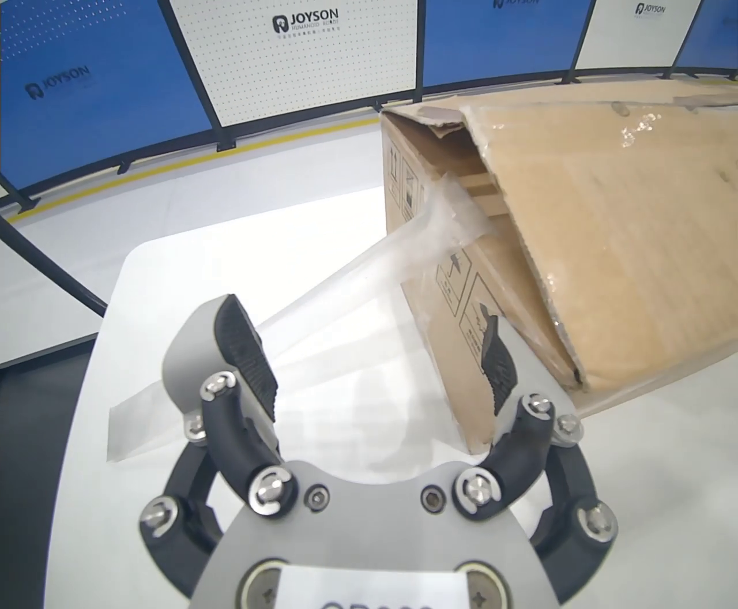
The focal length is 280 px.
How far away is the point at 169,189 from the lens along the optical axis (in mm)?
1634

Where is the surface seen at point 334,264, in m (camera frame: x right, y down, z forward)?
(-0.053, -0.051, 0.348)

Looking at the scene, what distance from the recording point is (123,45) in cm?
132.4

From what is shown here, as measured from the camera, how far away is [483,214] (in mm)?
134

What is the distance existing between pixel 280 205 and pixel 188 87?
103.0 centimetres

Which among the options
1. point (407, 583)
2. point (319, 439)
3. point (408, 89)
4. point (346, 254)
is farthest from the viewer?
point (408, 89)

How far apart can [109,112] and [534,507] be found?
2553 mm

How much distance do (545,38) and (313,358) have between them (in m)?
3.095

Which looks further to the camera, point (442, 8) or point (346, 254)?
point (442, 8)

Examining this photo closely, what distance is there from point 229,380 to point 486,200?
0.464 feet

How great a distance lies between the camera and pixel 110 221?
57.93 inches

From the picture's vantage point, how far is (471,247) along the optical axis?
0.129 m

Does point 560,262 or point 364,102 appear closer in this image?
point 560,262

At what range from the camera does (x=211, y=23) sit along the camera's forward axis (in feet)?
4.634

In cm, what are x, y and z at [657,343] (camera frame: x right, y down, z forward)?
(9.8, 1.4, 9.0)

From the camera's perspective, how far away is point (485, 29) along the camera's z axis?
1.855 m

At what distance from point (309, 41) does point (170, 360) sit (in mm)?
2308

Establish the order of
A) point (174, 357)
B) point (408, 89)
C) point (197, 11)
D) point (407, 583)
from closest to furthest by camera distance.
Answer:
point (407, 583), point (174, 357), point (197, 11), point (408, 89)

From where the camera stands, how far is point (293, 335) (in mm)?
176

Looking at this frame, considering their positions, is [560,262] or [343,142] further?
[343,142]

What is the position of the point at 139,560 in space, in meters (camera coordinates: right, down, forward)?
(-0.177, 0.189, 0.182)

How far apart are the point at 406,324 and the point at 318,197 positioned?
1.387m

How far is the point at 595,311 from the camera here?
0.093 meters
